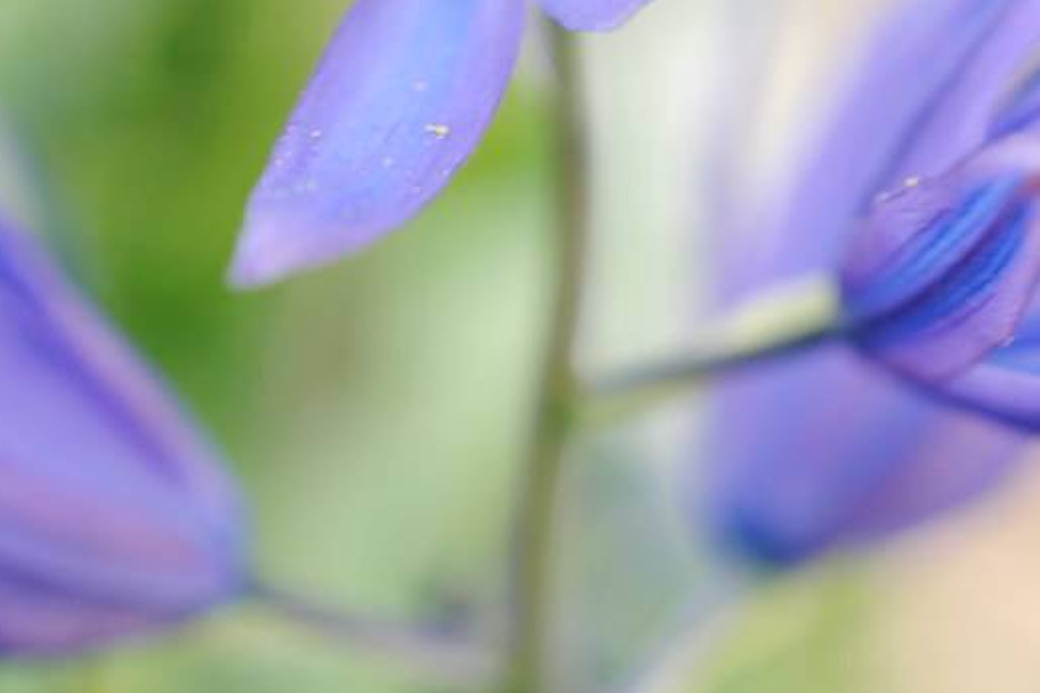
(1) Tell me the distance from the viewpoint to the pale green stem segment at (721, 350). Measure in metres. A rough figure will do. Number only.
Solution: 0.21
